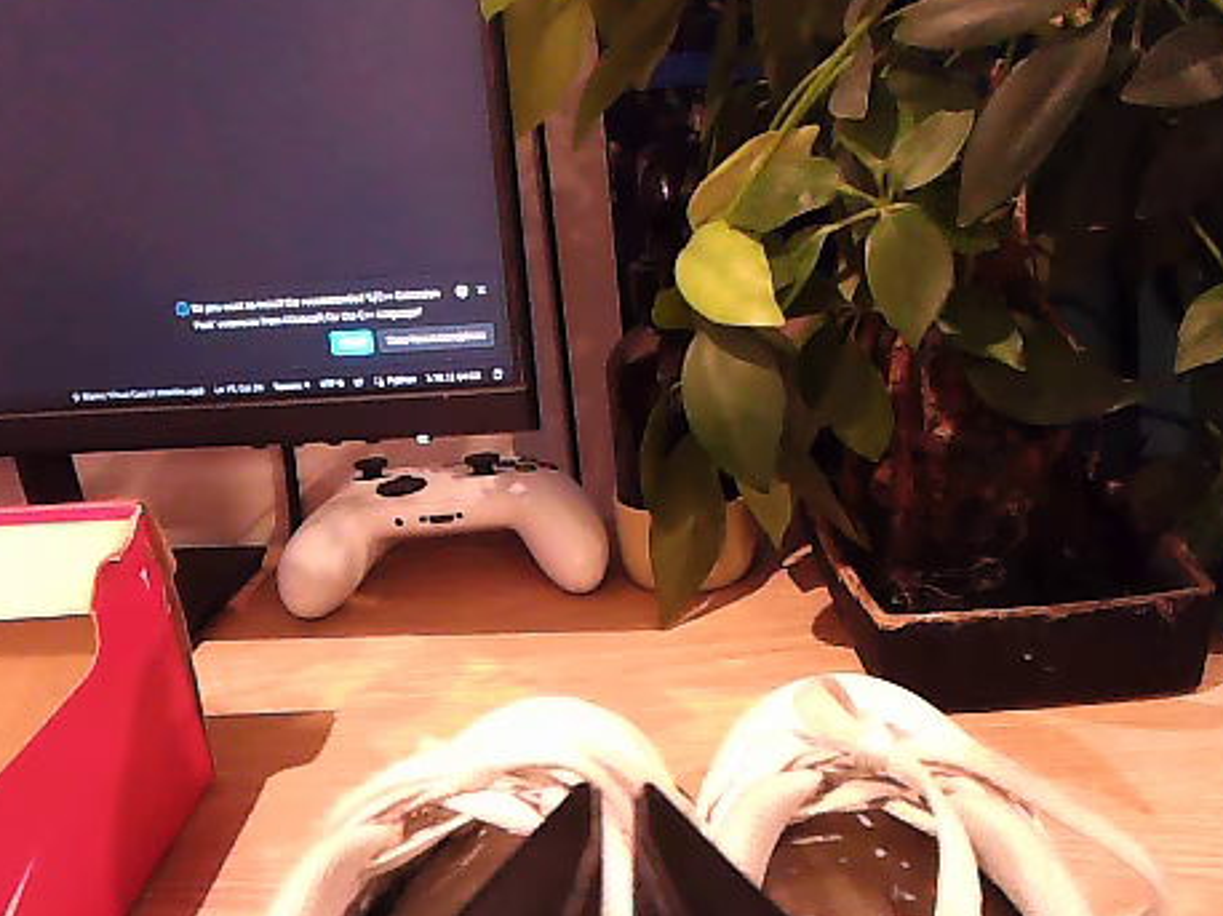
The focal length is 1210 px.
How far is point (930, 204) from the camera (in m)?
0.377
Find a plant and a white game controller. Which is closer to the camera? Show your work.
Plant: pixel (967, 116), depth ~ 37.3 cm
White game controller: pixel (492, 492), depth ~ 58.8 cm
Depths: 37.3 < 58.8
Closer: plant
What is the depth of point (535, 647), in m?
0.529
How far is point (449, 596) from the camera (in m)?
0.588
